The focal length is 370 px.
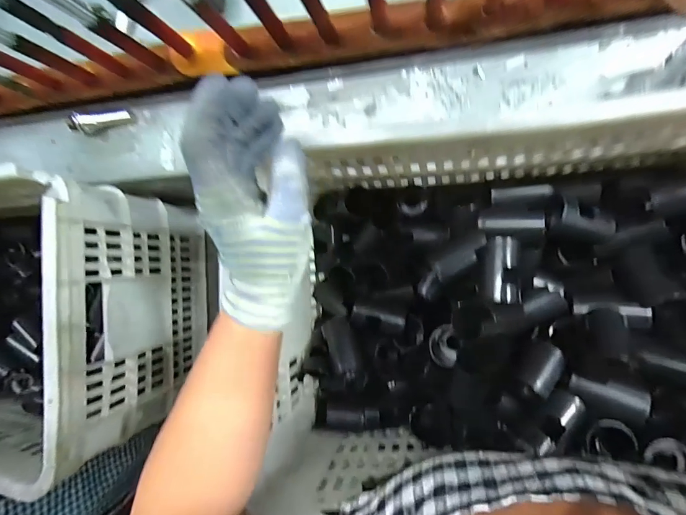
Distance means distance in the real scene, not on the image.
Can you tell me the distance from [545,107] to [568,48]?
2.22 inches

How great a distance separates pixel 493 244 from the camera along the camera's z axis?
400 millimetres

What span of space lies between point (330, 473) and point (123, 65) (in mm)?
503

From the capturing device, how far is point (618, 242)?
1.288 feet

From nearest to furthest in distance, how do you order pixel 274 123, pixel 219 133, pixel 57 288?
1. pixel 219 133
2. pixel 274 123
3. pixel 57 288

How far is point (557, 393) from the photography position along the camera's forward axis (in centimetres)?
36.7

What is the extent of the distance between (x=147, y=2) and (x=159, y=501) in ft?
1.751

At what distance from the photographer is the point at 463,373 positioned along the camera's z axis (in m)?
0.389

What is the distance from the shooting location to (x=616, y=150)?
1.117 ft

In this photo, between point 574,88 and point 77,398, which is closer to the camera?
point 574,88

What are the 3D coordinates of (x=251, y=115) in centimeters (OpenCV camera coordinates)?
(-6.2, -9.6, 25.3)

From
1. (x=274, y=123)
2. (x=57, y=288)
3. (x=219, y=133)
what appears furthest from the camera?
(x=57, y=288)

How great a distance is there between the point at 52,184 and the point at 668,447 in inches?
25.51

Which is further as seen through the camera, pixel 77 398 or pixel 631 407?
pixel 77 398

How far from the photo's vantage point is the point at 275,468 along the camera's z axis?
15.07 inches

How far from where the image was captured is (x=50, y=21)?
0.359 metres

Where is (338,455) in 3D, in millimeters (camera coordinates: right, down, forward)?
(-5, 227, 428)

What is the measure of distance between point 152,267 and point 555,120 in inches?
21.01

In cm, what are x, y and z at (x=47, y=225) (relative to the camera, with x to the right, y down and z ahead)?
(-29.5, -3.2, 37.3)

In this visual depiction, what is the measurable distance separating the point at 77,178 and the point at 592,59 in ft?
1.961

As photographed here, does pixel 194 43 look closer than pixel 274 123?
No

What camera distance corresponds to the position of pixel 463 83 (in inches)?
15.11

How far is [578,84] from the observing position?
1.187 ft
